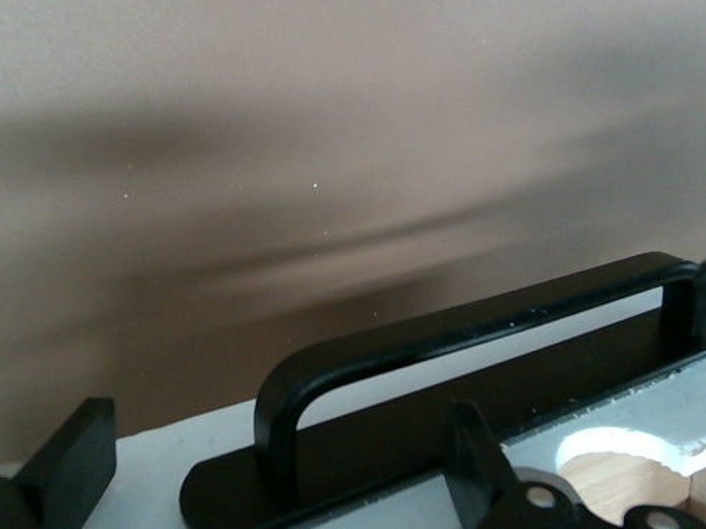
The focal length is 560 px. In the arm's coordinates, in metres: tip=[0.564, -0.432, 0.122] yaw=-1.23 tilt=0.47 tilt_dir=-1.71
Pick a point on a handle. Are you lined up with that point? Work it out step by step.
Handle: pixel (469, 334)
Going straight down, the gripper lands at: (280, 412)
Error right in the picture ≈ 0.055 m
Error up in the picture ≈ 0.020 m
Picture right, in the arm's axes = (cos(yaw), sin(yaw)) = (cos(-1.23), sin(-1.23)) = (0.334, -0.942)
Picture up, in the arm's axes = (-sin(yaw), cos(yaw)) = (0.942, 0.334)
Move = error right * picture right + error up * picture up = 0.055 * (0.334, -0.942) + 0.020 * (0.942, 0.334) = (0.037, -0.045) m
New position = tip + move = (0.564, -0.432) + (0.037, -0.045) = (0.601, -0.477) m
Length of the move = sqrt(0.037^2 + (-0.045)^2) = 0.058 m
Lined up (within 0.02 m)? 0.058 >= 0.02, so no
